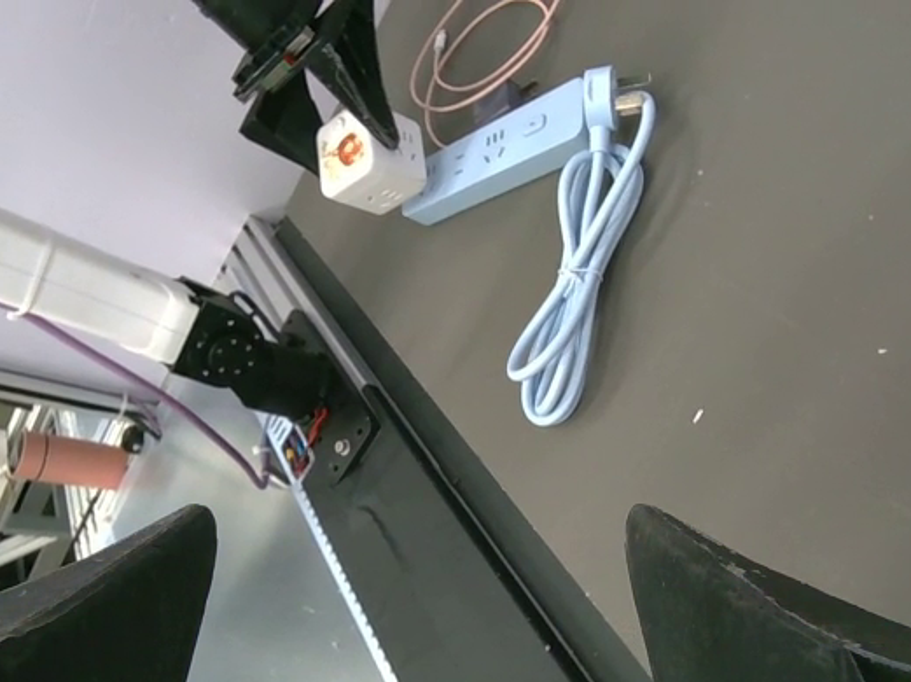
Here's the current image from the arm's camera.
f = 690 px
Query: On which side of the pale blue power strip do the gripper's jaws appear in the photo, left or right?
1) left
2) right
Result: 1
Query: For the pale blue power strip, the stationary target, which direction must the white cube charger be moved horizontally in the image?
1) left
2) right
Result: 2
